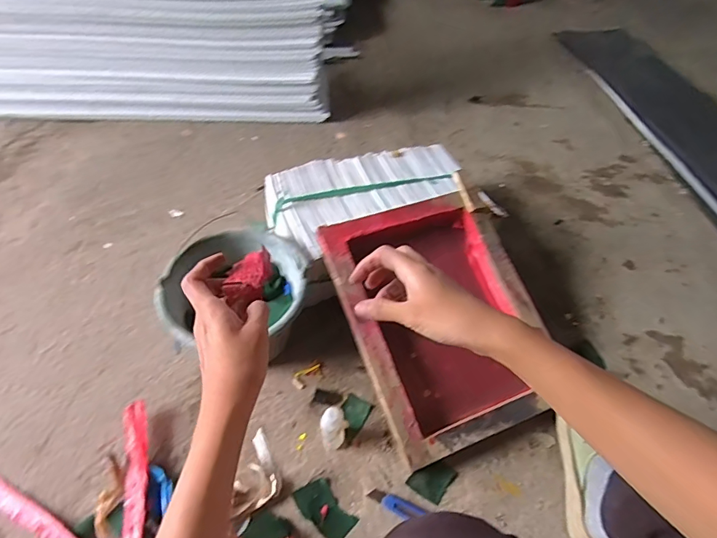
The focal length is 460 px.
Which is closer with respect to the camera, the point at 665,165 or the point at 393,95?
the point at 665,165

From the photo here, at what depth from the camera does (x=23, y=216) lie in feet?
3.556

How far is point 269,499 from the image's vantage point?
67.4cm

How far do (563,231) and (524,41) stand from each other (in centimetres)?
104.2

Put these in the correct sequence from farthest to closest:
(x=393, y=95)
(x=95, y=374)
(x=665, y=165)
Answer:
1. (x=393, y=95)
2. (x=665, y=165)
3. (x=95, y=374)

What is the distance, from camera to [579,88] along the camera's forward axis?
1.521 meters

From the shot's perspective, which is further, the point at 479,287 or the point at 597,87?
the point at 597,87

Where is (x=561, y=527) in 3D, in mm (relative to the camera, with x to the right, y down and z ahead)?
(294, 374, 660)

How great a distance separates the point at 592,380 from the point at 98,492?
0.710 meters

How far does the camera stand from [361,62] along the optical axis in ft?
5.145

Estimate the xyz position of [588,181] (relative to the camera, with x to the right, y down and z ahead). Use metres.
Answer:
(0.589, -0.222, 1.166)

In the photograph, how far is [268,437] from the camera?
0.741 meters

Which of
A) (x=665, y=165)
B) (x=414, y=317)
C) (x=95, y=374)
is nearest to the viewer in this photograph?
(x=414, y=317)

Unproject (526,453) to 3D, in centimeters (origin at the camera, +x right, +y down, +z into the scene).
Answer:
(26.6, 29.1, 72.0)

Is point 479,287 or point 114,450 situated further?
point 479,287

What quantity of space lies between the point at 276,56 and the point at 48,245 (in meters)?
0.748

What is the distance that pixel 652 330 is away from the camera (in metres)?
0.895

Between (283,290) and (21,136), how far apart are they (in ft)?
3.352

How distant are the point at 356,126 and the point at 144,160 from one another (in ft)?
1.959

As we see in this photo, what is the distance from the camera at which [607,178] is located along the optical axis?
3.934 feet

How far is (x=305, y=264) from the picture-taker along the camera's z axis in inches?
31.15

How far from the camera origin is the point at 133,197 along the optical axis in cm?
114.3

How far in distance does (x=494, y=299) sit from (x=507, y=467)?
0.282m
